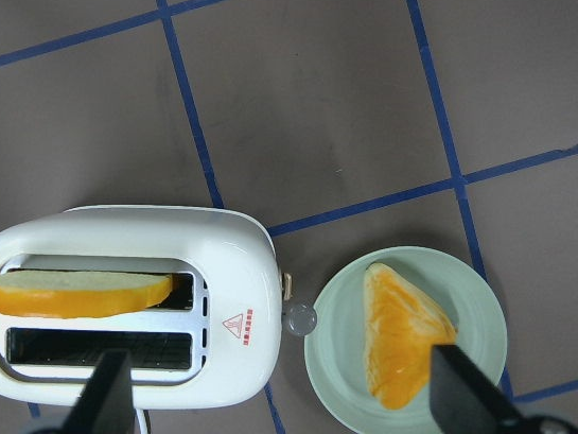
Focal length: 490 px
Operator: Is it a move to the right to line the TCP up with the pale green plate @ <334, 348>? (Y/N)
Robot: Y
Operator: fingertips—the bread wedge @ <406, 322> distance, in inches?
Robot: 13.3 inches
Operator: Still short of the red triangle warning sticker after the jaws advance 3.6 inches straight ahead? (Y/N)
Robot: Y
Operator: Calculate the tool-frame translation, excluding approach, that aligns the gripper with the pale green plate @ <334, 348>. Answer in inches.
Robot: right 3.3 inches, then down 6.0 inches
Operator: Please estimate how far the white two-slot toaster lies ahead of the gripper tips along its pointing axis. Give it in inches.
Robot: 7.0 inches
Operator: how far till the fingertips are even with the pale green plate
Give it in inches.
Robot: 13.0 inches
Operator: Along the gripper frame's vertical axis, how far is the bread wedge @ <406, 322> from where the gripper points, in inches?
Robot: down 4.2 inches
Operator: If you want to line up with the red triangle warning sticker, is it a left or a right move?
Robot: left
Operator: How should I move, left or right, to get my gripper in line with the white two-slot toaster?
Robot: left
